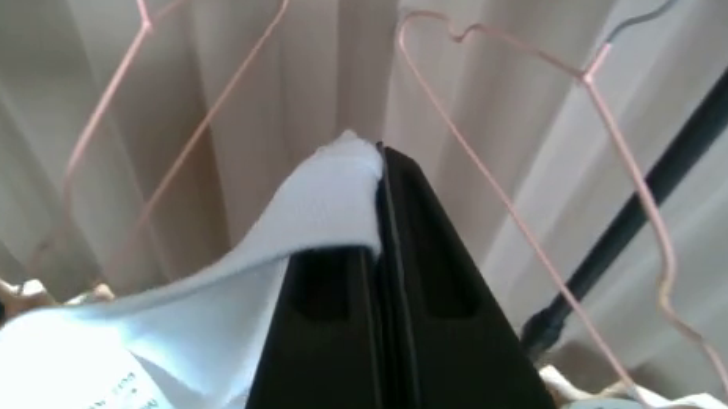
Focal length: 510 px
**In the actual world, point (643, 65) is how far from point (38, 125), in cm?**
86.2cm

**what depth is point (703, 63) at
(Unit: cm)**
59.2cm

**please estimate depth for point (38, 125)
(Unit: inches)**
30.0in

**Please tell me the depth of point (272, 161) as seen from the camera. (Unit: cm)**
75.4cm

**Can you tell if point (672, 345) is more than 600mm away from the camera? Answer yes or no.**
Yes

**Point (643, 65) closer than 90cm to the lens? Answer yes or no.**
Yes

